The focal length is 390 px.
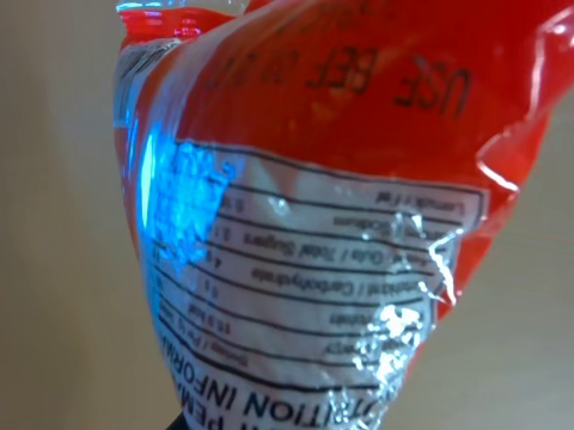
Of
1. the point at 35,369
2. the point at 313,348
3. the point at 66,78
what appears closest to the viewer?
the point at 313,348

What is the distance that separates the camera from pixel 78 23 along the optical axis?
18.3 cm

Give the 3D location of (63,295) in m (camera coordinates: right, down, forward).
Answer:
(-0.120, 0.044, 0.203)

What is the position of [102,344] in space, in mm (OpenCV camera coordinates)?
(-104, 73, 212)

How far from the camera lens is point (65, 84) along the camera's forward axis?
0.186 meters

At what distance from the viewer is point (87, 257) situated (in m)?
0.203

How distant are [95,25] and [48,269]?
12.7cm

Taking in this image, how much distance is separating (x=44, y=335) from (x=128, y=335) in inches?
1.73

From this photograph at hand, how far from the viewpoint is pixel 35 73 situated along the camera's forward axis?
183 millimetres

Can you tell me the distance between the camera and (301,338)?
6.3 cm

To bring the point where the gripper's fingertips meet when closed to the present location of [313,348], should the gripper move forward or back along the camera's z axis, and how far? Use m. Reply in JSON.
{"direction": "back", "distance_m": 0.031}

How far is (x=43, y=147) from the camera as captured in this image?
18.9 cm

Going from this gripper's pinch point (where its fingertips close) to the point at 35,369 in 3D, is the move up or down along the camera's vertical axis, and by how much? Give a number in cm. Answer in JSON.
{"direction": "down", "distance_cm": 5.1}

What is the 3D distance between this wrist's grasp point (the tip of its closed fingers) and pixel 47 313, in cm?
16.7

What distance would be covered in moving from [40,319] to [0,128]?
10.2 centimetres

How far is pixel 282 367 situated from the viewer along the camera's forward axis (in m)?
0.064

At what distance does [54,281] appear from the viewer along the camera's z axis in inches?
7.91

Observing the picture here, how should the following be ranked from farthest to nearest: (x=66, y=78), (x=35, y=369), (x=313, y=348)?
(x=35, y=369), (x=66, y=78), (x=313, y=348)

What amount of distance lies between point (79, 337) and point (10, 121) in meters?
0.119

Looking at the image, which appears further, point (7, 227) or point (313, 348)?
point (7, 227)

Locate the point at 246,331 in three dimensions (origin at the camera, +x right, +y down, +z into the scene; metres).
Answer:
(-0.007, 0.019, 0.064)

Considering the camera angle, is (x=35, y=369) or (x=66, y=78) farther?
(x=35, y=369)

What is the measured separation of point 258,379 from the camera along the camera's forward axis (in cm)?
6.4

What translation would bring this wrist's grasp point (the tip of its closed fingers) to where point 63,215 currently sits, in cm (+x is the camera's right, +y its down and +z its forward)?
(-11.2, -3.4, 10.1)

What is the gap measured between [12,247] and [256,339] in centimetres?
18.9

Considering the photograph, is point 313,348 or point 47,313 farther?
point 47,313
